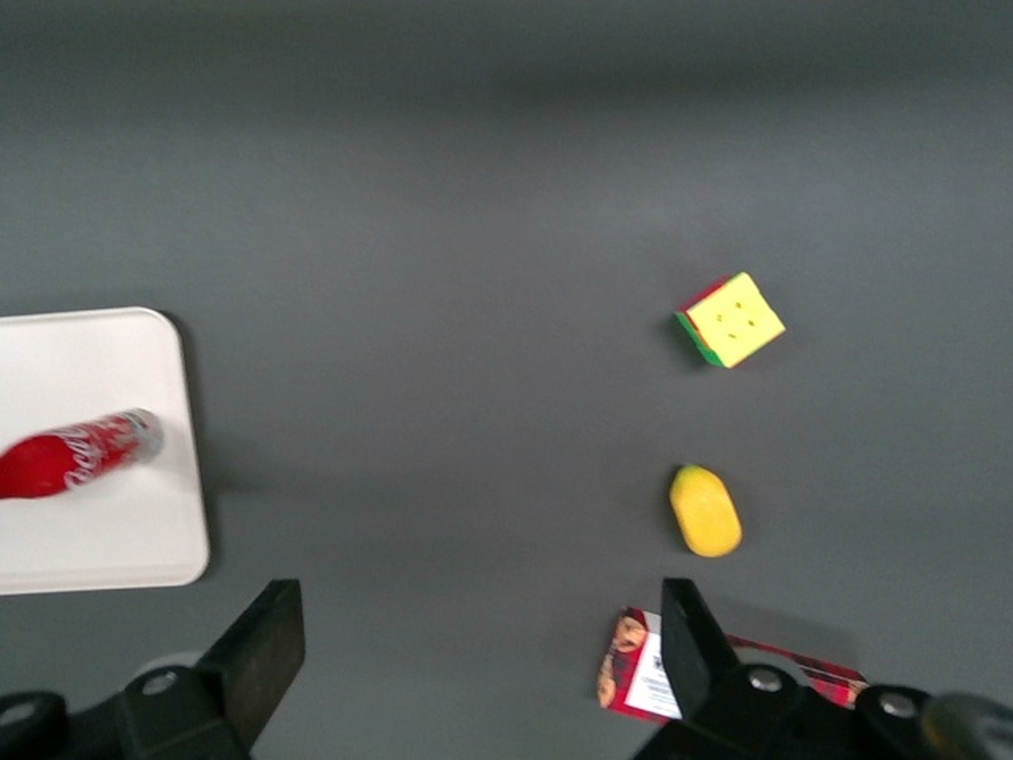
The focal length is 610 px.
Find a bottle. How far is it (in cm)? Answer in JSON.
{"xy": [51, 463], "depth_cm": 45.9}
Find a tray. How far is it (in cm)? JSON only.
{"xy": [132, 529], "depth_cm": 58.9}
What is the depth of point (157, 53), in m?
0.541
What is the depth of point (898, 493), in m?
0.561
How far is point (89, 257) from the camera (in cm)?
56.3
